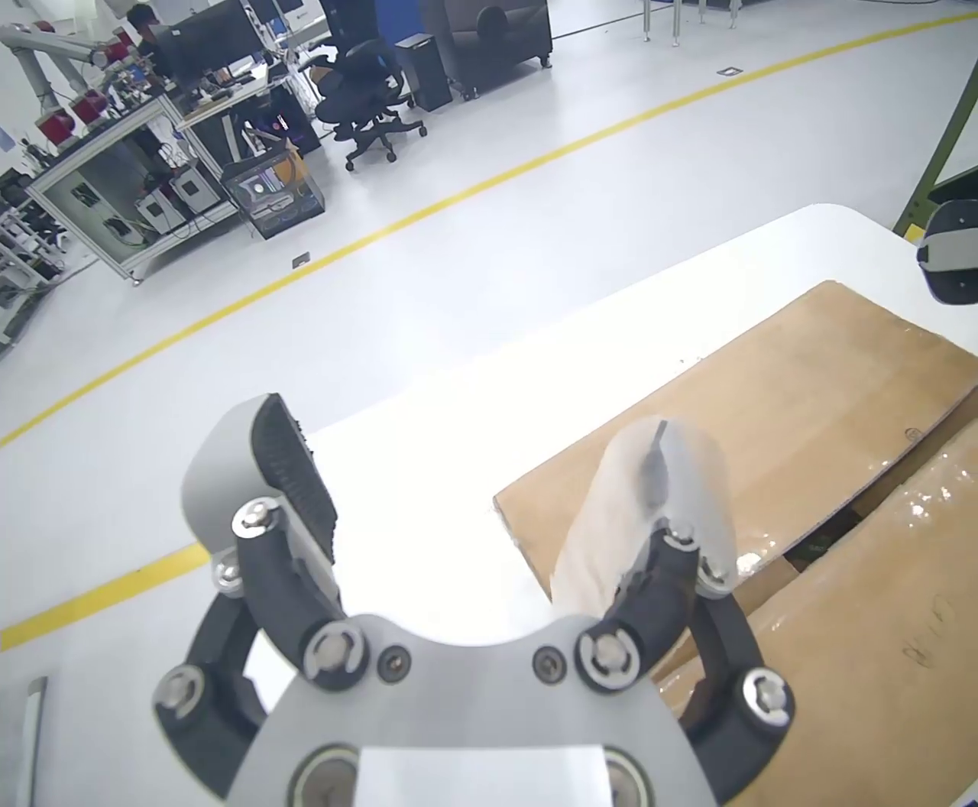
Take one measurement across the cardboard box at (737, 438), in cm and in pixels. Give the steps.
Physical size: about 12.4 cm
Endpoints: (692, 367), (801, 536)
Apparent size = sqrt((801 - 692)^2 + (536 - 367)^2) = 201 px
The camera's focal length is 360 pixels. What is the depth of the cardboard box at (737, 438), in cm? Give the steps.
Distance = focal length * physical size / apparent size = 360 * 12.4 / 201 = 22.2 cm
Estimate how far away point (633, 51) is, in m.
2.795
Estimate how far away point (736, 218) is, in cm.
145.9
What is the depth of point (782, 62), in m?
2.148
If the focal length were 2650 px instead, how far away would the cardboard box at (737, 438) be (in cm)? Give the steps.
Distance = focal length * physical size / apparent size = 2650 * 12.4 / 201 = 163.5 cm
